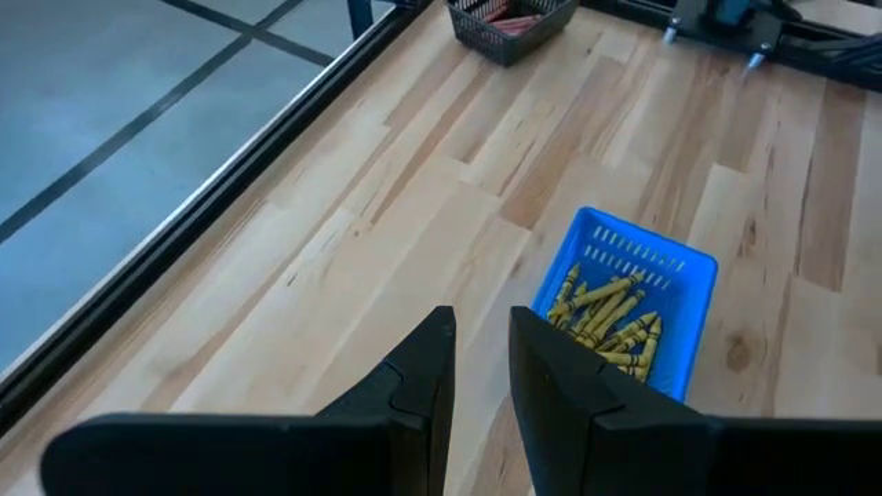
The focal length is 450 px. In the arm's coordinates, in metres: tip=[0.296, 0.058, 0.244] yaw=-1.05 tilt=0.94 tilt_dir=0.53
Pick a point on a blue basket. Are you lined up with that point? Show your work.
Blue basket: pixel (613, 248)
Going straight down, the gripper lands at: (463, 474)
Error right in the image ~ 0.133 m
Error up in the image ~ 0.171 m
Image right, in the arm's axes = (cos(yaw), sin(yaw)) = (cos(-1.05), sin(-1.05)) = (0.498, -0.867)
Image up, in the arm's axes = (-sin(yaw), cos(yaw)) = (0.867, 0.498)
Move = error right * image right + error up * image up = 0.133 * (0.498, -0.867) + 0.171 * (0.867, 0.498) = (0.214, -0.030) m
New position = tip + move = (0.296, 0.058) + (0.214, -0.030) = (0.510, 0.028) m
Length of the move = sqrt(0.214**2 + (-0.030)**2) = 0.216 m
Lined up (within 0.02 m)? 0.216 >= 0.02, so no
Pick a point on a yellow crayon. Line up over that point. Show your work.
Yellow crayon: pixel (616, 287)
Going straight down, the gripper lands at: (463, 474)
Error right in the image ~ 0.134 m
Error up in the image ~ 0.142 m
Image right, in the arm's axes = (cos(yaw), sin(yaw)) = (cos(-1.05), sin(-1.05)) = (0.498, -0.867)
Image up, in the arm's axes = (-sin(yaw), cos(yaw)) = (0.867, 0.498)
Move = error right * image right + error up * image up = 0.134 * (0.498, -0.867) + 0.142 * (0.867, 0.498) = (0.190, -0.045) m
New position = tip + move = (0.296, 0.058) + (0.190, -0.045) = (0.486, 0.013) m
Length of the move = sqrt(0.190**2 + (-0.045)**2) = 0.195 m
Already lined up (within 0.02 m)? 0.195 >= 0.02, so no
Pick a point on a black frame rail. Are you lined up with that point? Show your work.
Black frame rail: pixel (47, 364)
Going straight down, the gripper lands at: (463, 474)
Error right in the image ~ -0.328 m
Error up in the image ~ 0.075 m
Image right, in the arm's axes = (cos(yaw), sin(yaw)) = (cos(-1.05), sin(-1.05)) = (0.498, -0.867)
Image up, in the arm's axes = (-sin(yaw), cos(yaw)) = (0.867, 0.498)
Move = error right * image right + error up * image up = -0.328 * (0.498, -0.867) + 0.075 * (0.867, 0.498) = (-0.098, 0.322) m
New position = tip + move = (0.296, 0.058) + (-0.098, 0.322) = (0.198, 0.380) m
Length of the move = sqrt((-0.098)**2 + 0.322**2) = 0.337 m
Lined up (within 0.02 m)? 0.337 >= 0.02, so no
